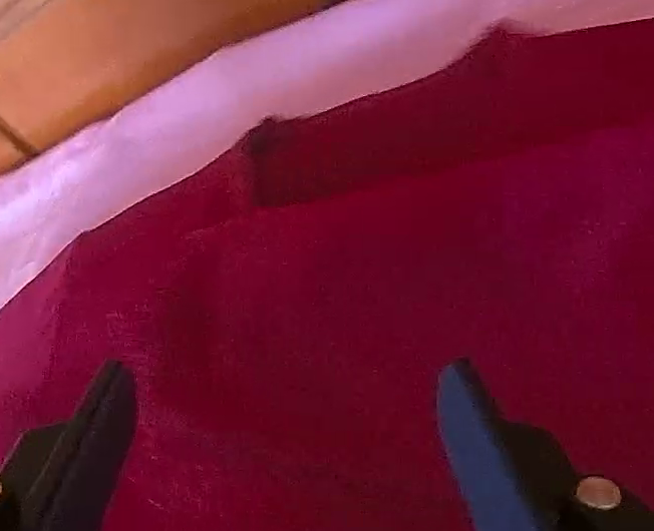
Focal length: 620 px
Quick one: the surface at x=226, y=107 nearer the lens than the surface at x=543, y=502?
no
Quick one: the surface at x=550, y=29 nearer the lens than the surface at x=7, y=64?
yes
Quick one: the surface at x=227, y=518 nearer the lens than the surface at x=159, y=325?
yes
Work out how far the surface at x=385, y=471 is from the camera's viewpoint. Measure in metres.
0.209
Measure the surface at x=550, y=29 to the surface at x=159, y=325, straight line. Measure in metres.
0.252
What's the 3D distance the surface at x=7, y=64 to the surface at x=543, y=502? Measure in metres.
0.522
